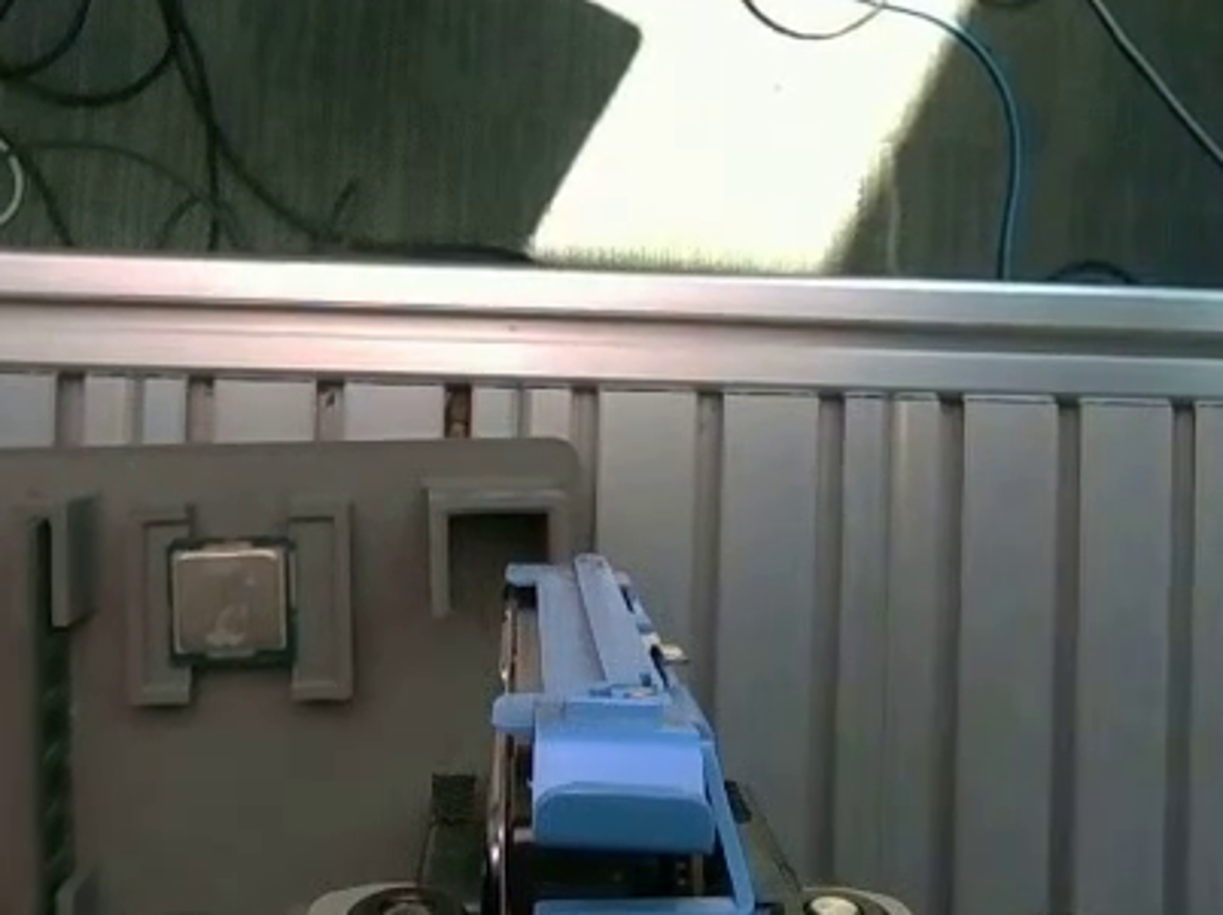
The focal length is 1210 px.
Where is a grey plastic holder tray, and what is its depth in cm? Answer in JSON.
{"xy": [98, 782], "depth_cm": 35.9}
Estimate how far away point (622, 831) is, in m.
0.121
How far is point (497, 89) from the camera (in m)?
1.235
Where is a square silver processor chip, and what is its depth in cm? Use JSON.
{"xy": [229, 585], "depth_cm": 35.2}
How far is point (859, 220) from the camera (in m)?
1.261
